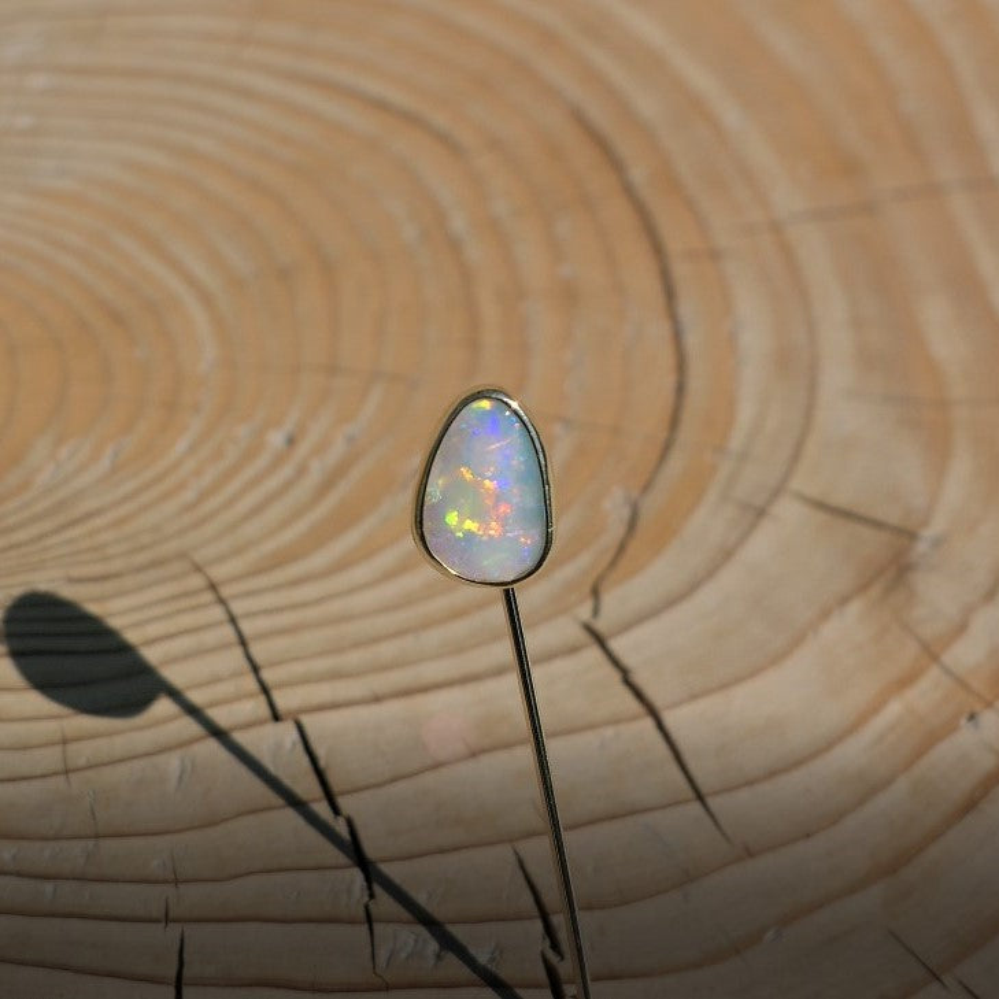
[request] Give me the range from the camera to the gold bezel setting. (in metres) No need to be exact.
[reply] About 0.15 m.
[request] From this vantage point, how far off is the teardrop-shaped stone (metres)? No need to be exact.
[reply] About 0.15 m.
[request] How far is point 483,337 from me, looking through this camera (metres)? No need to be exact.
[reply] About 0.20 m.
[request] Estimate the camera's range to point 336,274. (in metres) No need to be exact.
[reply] About 0.21 m.
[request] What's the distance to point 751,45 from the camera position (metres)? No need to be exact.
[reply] About 0.22 m.
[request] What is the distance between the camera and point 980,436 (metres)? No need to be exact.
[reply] About 0.18 m.
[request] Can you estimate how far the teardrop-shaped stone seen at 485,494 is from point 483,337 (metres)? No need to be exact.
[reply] About 0.05 m.
